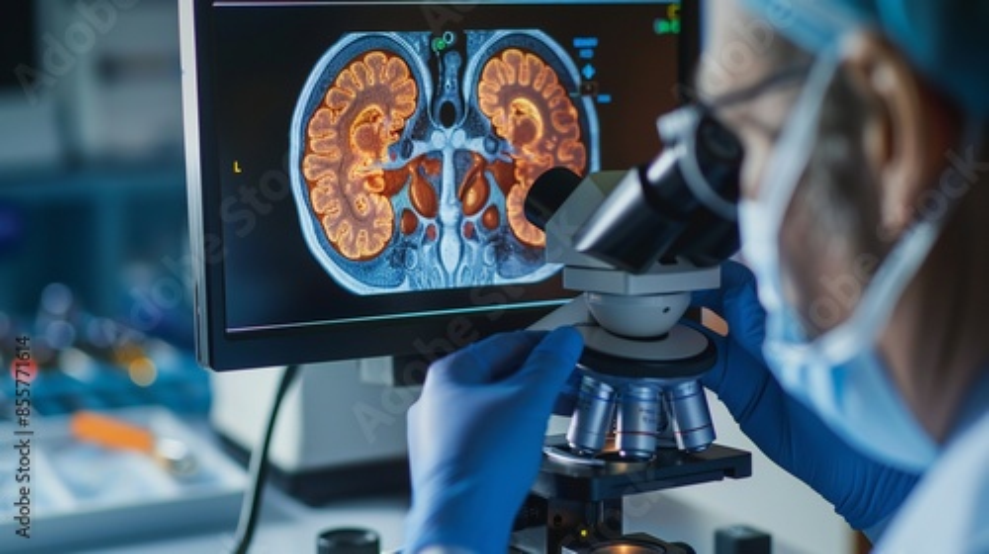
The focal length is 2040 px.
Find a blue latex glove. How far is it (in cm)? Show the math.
Location: (790, 416)
Opposite edges: (697, 293), (879, 529)
Size in the image = √((879 - 697)² + (529 - 293)²) = 298 px
Actual size ≈ 15.0 cm
Depth = focal length × actual size / size in the image = 2040 × 15.0 / 298 = 102.7 cm
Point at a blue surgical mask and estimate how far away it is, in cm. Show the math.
Location: (855, 339)
Opposite edges: (819, 58), (879, 458)
Size in the image = √((879 - 819)² + (458 - 58)²) = 404 px
Actual size ≈ 15.5 cm
Depth = focal length × actual size / size in the image = 2040 × 15.5 / 404 = 78.3 cm
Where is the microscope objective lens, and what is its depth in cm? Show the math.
Location: (592, 416)
Opposite edges: (582, 454), (600, 382)
Size in the image = √((600 - 582)² + (454 - 382)²) = 74 px
Actual size ≈ 3.4 cm
Depth = focal length × actual size / size in the image = 2040 × 3.4 / 74 = 93.7 cm
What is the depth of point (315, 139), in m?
0.972
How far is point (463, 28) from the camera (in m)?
1.012
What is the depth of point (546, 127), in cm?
104.2
